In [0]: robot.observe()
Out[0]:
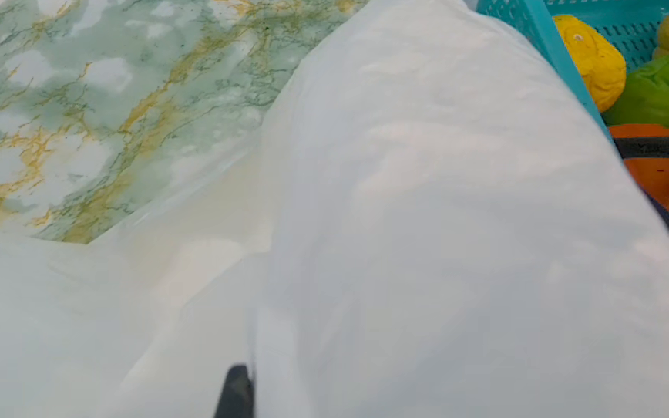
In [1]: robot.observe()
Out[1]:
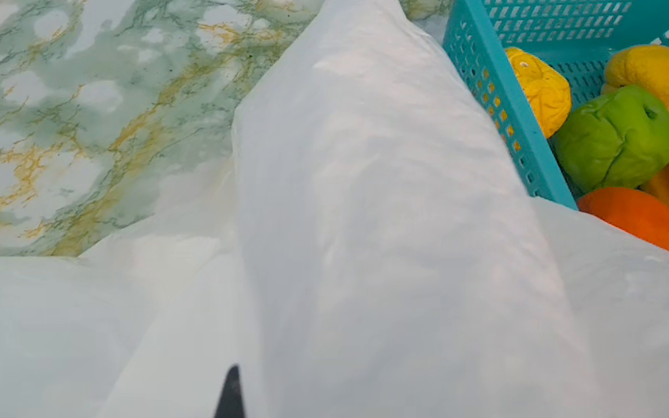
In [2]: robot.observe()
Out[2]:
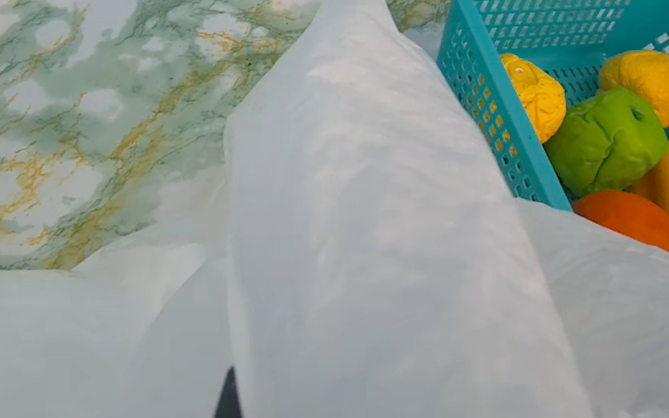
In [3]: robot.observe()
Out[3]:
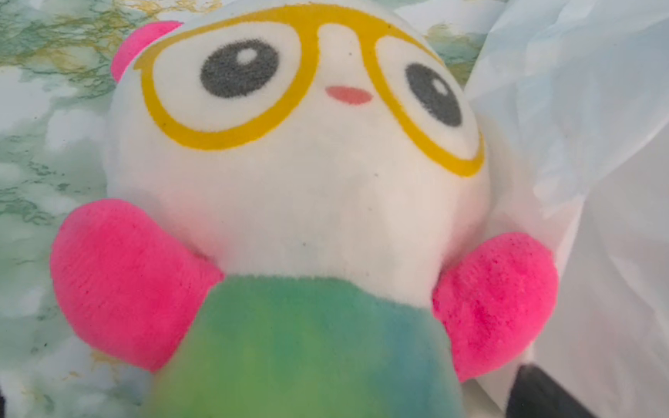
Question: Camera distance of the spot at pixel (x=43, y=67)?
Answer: Maybe 9.2 inches.

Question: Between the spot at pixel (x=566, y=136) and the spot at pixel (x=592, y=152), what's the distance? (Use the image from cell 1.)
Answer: It comes to 0.9 inches.

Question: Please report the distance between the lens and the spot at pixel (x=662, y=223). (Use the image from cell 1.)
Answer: Its depth is about 14.6 inches.

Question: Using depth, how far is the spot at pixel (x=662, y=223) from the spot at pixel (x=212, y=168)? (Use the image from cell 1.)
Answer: About 11.4 inches.

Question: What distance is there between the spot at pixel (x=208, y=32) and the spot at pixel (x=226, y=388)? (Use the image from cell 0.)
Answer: About 12.8 inches.

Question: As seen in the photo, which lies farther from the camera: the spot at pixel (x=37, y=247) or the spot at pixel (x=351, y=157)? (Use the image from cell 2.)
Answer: The spot at pixel (x=37, y=247) sits farther back.

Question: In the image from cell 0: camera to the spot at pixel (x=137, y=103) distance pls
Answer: About 13.2 inches.

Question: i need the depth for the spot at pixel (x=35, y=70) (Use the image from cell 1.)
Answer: I'd estimate 13.7 inches.

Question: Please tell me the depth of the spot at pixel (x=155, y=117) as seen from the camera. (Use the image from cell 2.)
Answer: Around 14.6 inches.

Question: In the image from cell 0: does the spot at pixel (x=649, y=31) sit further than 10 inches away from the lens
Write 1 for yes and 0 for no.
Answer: 1

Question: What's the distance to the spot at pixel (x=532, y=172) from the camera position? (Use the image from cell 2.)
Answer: I'd estimate 12.9 inches.

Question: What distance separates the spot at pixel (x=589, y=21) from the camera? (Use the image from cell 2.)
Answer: Roughly 19.2 inches from the viewpoint.

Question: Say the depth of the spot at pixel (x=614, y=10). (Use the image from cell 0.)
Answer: The camera is 18.1 inches from the spot at pixel (x=614, y=10).

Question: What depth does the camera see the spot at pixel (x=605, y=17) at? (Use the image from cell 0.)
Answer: The camera is 18.1 inches from the spot at pixel (x=605, y=17).

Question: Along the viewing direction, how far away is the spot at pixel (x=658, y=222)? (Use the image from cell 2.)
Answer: 14.9 inches, roughly.

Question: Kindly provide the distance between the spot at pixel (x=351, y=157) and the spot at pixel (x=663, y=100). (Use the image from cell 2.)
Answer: Just about 17.3 inches.

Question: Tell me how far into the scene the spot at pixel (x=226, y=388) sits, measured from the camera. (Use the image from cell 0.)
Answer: Around 3.3 inches.

